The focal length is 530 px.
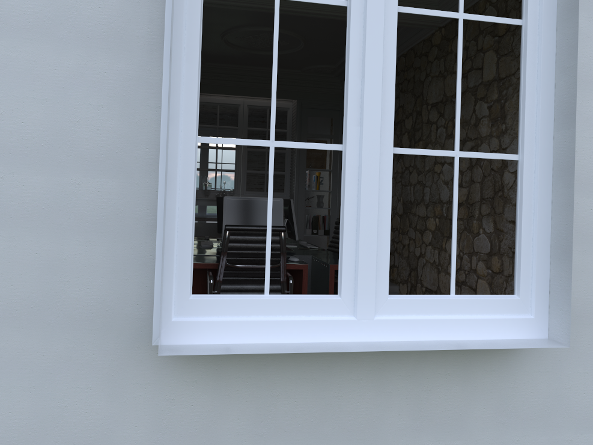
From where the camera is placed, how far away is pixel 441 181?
4.57 metres

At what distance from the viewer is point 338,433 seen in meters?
2.14

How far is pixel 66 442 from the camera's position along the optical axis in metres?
1.95

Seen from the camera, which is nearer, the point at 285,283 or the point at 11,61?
the point at 11,61

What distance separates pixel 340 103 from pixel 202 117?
6.66 ft

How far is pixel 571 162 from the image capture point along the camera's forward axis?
2.01 metres

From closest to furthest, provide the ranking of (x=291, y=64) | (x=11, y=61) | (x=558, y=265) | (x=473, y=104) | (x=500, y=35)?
(x=11, y=61) → (x=558, y=265) → (x=500, y=35) → (x=473, y=104) → (x=291, y=64)

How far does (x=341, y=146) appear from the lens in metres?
1.99

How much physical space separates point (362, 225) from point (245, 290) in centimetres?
191

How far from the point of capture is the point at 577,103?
228 cm

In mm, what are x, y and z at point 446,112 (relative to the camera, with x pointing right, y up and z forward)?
(1281, 935, 4486)

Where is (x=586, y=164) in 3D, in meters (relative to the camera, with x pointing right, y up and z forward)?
(1.26, 0.25, 2.30)

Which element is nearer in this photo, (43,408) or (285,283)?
(43,408)

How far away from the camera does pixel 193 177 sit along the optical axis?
1.87m

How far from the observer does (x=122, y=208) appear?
1.95 metres

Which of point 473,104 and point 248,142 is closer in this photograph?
point 248,142

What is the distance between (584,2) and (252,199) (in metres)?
2.69

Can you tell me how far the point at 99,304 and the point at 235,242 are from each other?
1703 mm

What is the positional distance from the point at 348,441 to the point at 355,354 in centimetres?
34

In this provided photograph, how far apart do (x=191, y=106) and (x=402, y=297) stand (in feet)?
3.46

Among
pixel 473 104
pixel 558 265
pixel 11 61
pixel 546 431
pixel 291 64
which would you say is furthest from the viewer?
pixel 291 64

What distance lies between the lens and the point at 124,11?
6.29 ft

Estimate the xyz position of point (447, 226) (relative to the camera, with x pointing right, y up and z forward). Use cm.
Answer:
(127, -3, 445)
